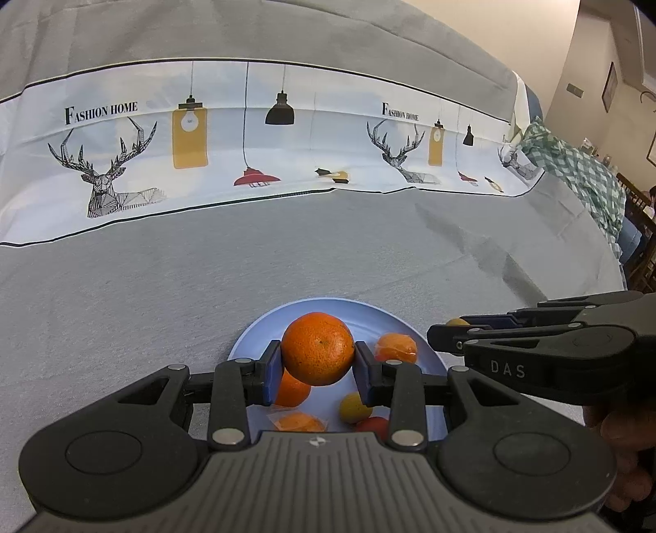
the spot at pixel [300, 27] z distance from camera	43.2cm
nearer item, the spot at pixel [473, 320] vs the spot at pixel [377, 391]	the spot at pixel [377, 391]
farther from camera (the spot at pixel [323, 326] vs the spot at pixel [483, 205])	the spot at pixel [483, 205]
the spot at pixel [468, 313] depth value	37.1cm
